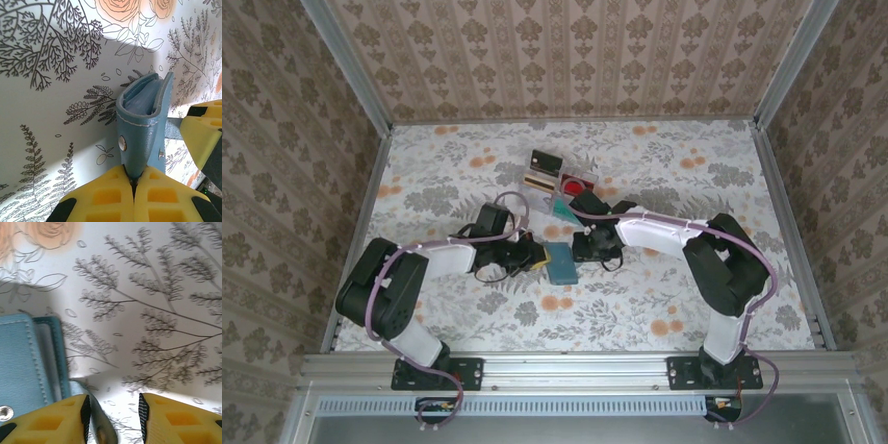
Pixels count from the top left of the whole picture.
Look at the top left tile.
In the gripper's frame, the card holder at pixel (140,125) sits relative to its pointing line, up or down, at 37mm up.
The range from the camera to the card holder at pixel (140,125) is 69mm.
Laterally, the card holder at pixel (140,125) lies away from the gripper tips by 2mm to the right.
